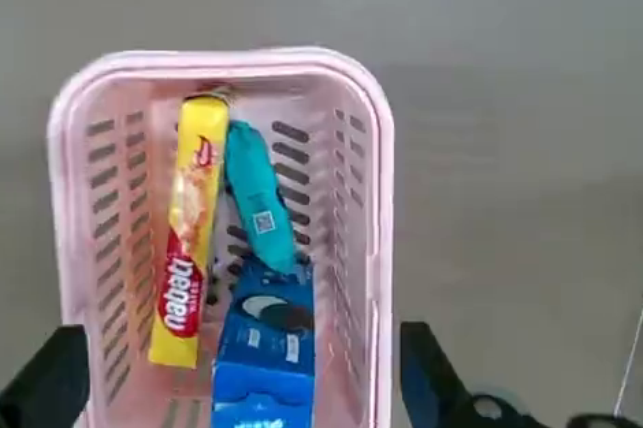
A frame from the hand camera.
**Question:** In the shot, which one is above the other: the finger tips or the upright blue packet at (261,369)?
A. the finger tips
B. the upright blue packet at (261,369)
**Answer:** A

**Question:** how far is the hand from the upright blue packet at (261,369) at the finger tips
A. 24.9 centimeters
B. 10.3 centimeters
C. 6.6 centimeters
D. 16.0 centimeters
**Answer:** D

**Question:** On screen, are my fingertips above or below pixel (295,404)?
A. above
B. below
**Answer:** A

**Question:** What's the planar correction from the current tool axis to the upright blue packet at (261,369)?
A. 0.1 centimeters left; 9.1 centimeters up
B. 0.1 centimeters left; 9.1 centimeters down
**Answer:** B

